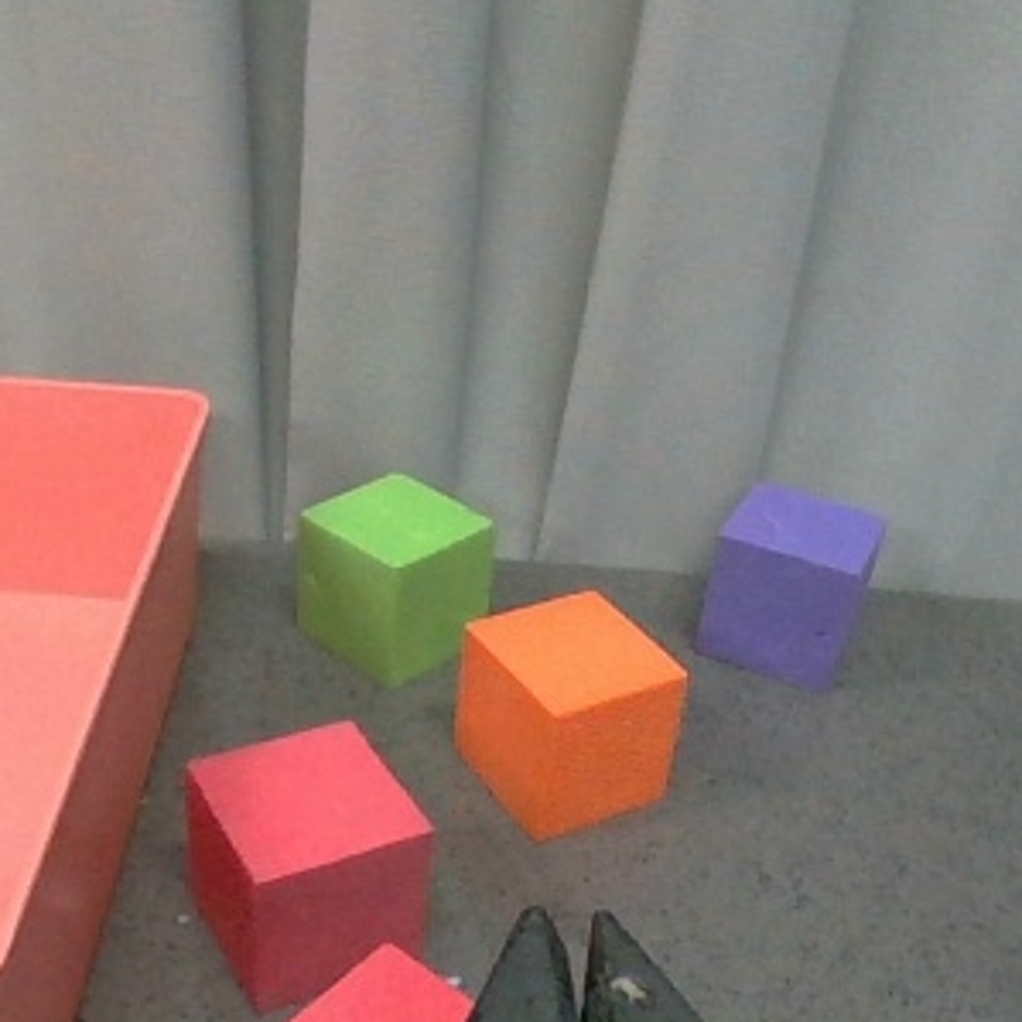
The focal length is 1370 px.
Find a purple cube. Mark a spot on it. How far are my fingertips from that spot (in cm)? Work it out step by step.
Where the fingertips would meet: pixel (560, 958), depth ≈ 10.2 cm
Purple cube: pixel (791, 569), depth ≈ 57.7 cm
Ahead = object depth - fingertip depth = 57.7 - 10.2 = 47.5 cm
Right of the fingertips ≈ 14.6 cm
Down from the fingertips ≈ -7.8 cm
Total distance = sqrt(ahead^2 + right^2 + down^2) = sqrt(47.5^2 + 14.6^2 + (-7.8)^2) = 50.3 cm
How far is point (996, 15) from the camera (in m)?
0.531
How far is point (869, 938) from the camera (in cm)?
47.9
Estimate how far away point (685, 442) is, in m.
0.633
